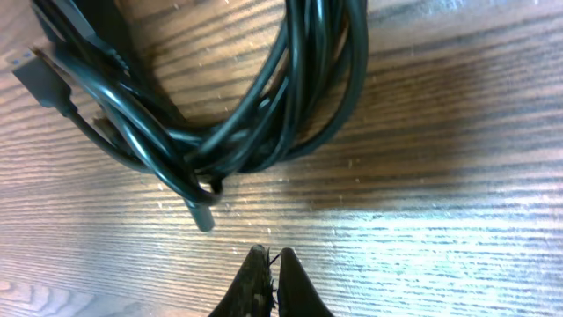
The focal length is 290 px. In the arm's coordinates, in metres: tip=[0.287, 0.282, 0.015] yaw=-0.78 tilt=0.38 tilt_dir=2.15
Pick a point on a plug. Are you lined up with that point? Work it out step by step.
Plug: pixel (47, 87)
Where the gripper would land: (301, 222)
Offset right in the image ~ -0.124 m
Offset up in the image ~ 0.050 m
Image right, in the arm's axes = (cos(yaw), sin(yaw)) = (cos(-0.78), sin(-0.78)) = (0.711, -0.703)
Image up, in the arm's axes = (-sin(yaw), cos(yaw)) = (0.703, 0.711)
Move = offset right * image right + offset up * image up = -0.124 * (0.711, -0.703) + 0.050 * (0.703, 0.711) = (-0.053, 0.123) m
Goal = tip + move = (0.287, 0.282) + (-0.053, 0.123) = (0.234, 0.405) m
Distance to move = sqrt((-0.053)**2 + 0.123**2) = 0.134 m
Lined up (within 0.02 m)? 0.134 >= 0.02, so no
